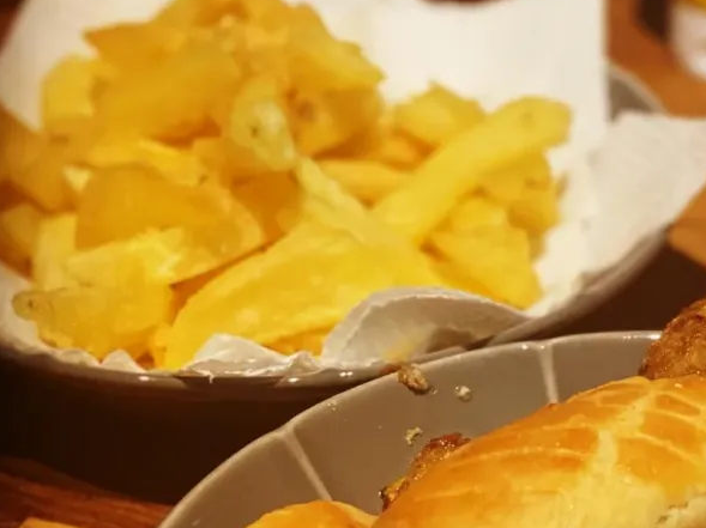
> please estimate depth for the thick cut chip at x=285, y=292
The thick cut chip at x=285, y=292 has a depth from the camera of 60.3 cm.
